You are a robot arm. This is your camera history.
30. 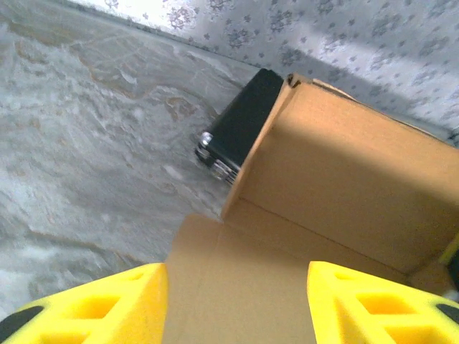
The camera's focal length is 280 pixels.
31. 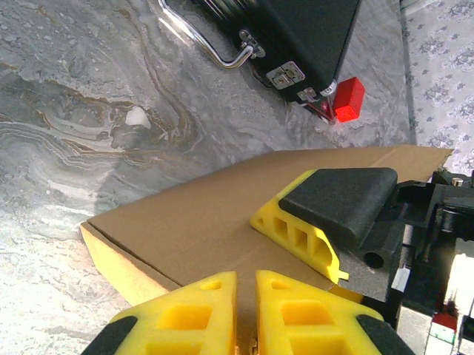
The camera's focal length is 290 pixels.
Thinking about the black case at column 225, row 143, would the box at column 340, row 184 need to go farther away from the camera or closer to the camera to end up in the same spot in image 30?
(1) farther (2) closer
(1)
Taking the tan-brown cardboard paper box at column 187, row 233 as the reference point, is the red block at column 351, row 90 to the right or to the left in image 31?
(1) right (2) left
(1)
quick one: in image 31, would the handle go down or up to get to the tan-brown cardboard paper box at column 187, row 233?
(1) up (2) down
(2)
